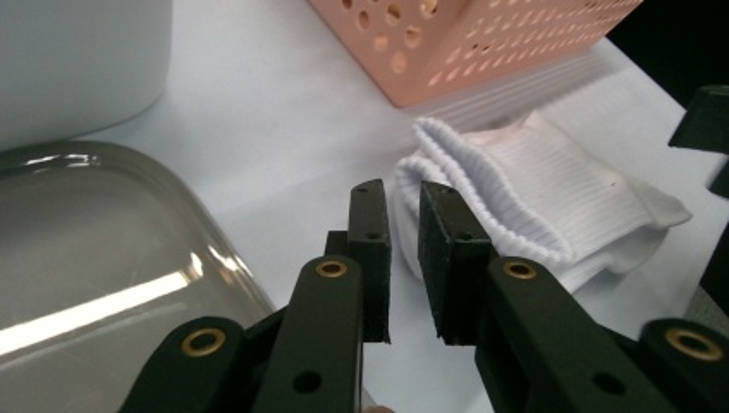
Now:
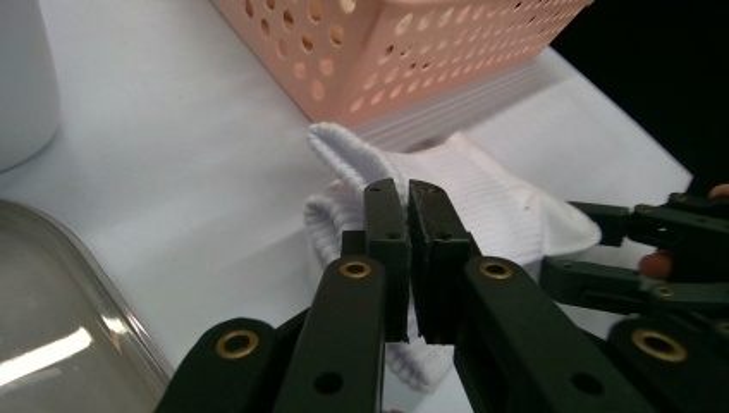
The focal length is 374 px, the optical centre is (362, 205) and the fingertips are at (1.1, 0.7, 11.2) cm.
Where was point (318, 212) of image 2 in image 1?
[412, 175]
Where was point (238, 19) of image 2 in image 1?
out of view
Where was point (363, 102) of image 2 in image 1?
[440, 78]
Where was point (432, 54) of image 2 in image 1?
[495, 35]
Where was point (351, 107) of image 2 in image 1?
[430, 81]
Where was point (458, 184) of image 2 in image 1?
[543, 165]
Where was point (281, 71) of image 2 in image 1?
[358, 45]
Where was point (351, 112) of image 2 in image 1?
[429, 86]
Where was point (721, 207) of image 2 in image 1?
out of view
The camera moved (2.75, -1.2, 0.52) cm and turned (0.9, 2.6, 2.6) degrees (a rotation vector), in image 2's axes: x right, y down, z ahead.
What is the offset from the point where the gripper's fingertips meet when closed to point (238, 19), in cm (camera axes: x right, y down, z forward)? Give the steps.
In image 1: out of view, so can't triangulate
Estimated depth ≈ 20.1 cm
Right of the camera ≈ -6.8 cm
Down from the camera ≈ -10.1 cm
Offset = (right, down, depth) - fingertips = (-6.8, -10.1, 20.1) - (1.1, 0.7, 11.2) = (-7.9, -10.8, 8.9) cm
Between the fingers? no
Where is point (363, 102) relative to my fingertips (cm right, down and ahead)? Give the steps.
In image 1: (440, 78)
Lens distortion: small
Corrected for the turn = (440, 78) rotated by (-0.9, -2.6, -2.6) degrees = (416, 83)
Disparity in x = 416 - 363 = 53 px
Pixels from centre = 416 - 362 = 54 px
Depth = (focal length · move right - pixels from centre · move ahead) / disparity = (374 · 2.75 - 54 · 0.52) / 53 = (1028.5 - 28.08) / 53 = 1000.42 / 53 = 18.9 cm
Right of the camera = (x - centre x) · depth / focal length = (363 - 362) · 18.9 / 374 = 0.1 cm
Down from the camera = (y - centre y) · depth / focal length = (102 - 205) · 18.9 / 374 = -5.2 cm
Offset = (right, down, depth) - fingertips = (0.1, -5.2, 18.9) - (1.1, 0.7, 11.2) = (-1.0, -5.9, 7.7) cm
Between the fingers? no
